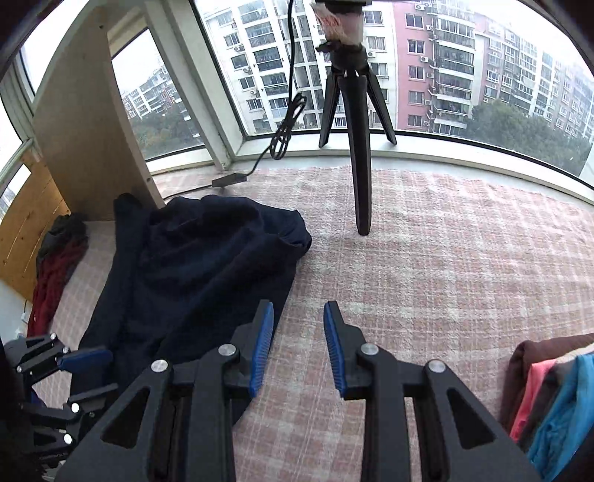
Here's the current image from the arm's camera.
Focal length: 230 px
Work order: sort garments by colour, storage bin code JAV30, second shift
**How far back from the lens is the black tripod at pixel [356, 122]? Roughly is fine.**
About 17 cm

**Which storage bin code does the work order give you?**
JAV30

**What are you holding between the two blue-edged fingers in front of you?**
Nothing

**Please report the distance between the lens and pixel [192, 175]. Roughly is fine.**
About 38 cm

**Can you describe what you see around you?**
I see a pale checked surface beside large curved windows, with apartment buildings and trees outside. A dark garment lies spread out on the left, and more fabric items in several colours are at the left and right edges. A small black tripod stands near the windows, with a black cable hanging beside it.

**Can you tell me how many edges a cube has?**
12 edges

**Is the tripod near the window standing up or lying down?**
It is standing upright with its legs spread.

